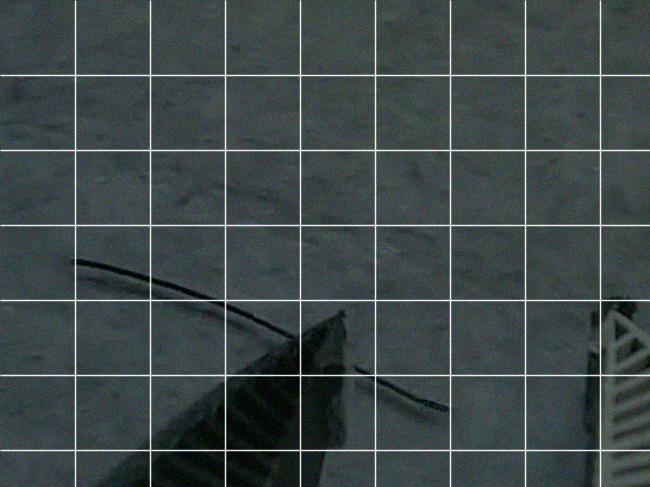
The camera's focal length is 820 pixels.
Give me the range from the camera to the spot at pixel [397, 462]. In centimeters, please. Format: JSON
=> {"result_cm": 20.4}
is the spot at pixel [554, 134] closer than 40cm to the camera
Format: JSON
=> {"result": true}
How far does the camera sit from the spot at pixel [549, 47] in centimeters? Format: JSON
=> {"result_cm": 24.7}
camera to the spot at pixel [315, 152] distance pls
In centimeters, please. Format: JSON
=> {"result_cm": 24.2}
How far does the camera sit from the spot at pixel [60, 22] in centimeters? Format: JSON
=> {"result_cm": 27.3}
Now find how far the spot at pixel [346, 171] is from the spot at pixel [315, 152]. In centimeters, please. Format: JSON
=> {"result_cm": 1.1}
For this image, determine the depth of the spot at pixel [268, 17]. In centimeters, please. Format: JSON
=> {"result_cm": 26.4}
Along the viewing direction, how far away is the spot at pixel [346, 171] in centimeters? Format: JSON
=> {"result_cm": 23.8}
